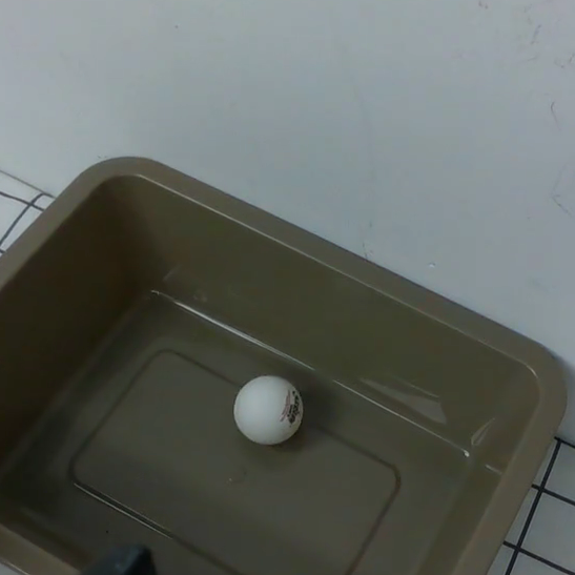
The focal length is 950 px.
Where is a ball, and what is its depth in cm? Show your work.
Position in the image: (269, 405)
Endpoints: (233, 409), (302, 409)
Size in pixels = 302 - 233 = 69 px
Actual size ≈ 4.1 cm
Distance = focal length * actual size / size in pixels = 950 * 4.1 / 69 = 56.4 cm
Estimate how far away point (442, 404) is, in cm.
57.7
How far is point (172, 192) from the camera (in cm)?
55.3
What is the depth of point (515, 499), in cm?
47.6
